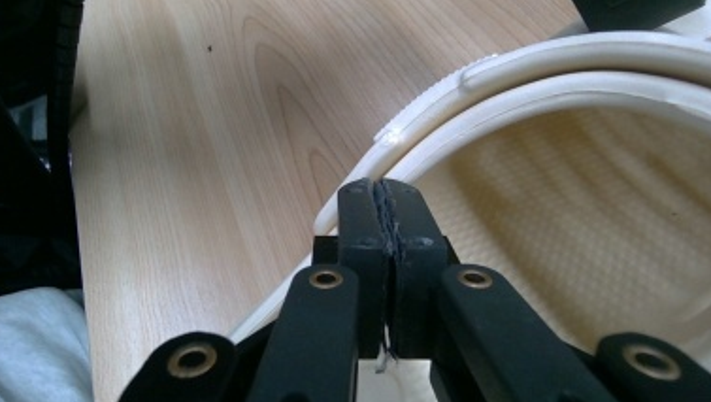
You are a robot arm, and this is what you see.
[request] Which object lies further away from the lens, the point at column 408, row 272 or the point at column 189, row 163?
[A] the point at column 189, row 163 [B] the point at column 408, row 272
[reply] A
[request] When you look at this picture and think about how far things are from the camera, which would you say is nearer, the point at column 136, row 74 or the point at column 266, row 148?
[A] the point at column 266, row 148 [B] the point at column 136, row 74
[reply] A
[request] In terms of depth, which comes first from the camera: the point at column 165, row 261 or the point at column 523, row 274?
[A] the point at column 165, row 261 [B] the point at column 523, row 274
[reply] B
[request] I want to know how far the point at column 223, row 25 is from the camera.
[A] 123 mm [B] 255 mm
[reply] B
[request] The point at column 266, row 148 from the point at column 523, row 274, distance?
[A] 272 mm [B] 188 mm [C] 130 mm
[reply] C
